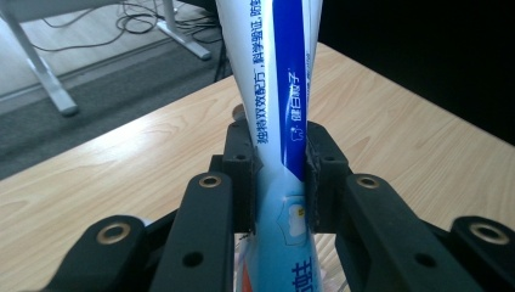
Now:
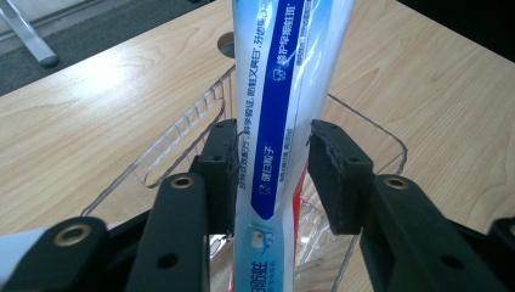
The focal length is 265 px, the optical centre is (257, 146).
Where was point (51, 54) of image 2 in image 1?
[72, 104]
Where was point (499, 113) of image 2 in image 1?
[476, 178]
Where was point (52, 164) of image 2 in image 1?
[92, 218]
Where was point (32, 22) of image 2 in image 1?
[58, 76]
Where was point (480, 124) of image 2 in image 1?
[460, 188]
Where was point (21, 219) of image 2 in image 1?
hidden
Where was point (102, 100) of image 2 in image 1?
[135, 161]
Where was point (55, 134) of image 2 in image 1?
[95, 191]
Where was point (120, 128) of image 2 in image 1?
[150, 187]
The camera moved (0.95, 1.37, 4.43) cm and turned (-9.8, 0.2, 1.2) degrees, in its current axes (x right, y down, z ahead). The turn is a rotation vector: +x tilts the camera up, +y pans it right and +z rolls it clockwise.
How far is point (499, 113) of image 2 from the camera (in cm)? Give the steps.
In image 1: (476, 178)
Lens distortion: small
Corrected for the turn = (476, 178) rotated by (9.8, -0.2, -1.2) degrees = (474, 128)
Shift in x = 474 - 499 = -25 px
Pixels from centre = 474 - 257 = 217 px
Depth = (focal length × move right - pixels from centre × move ahead) / shift = (265 × 0.95 - 217 × 4.43) / (-25) = (251.75 - 961.31) / (-25) = -709.56 / (-25) = 28.4 cm
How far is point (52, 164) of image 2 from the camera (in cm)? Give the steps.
In image 1: (92, 218)
Lens distortion: small
Corrected for the turn = (92, 218) rotated by (9.8, -0.2, -1.2) degrees = (97, 174)
Shift in x = 97 - 52 = 45 px
Pixels from centre = 97 - 257 = -160 px
Depth = (focal length × move right - pixels from centre × move ahead) / shift = (265 × 0.95 - (-160) × 4.43) / 45 = (251.75 - (-708.8)) / 45 = 960.55 / 45 = 21.3 cm
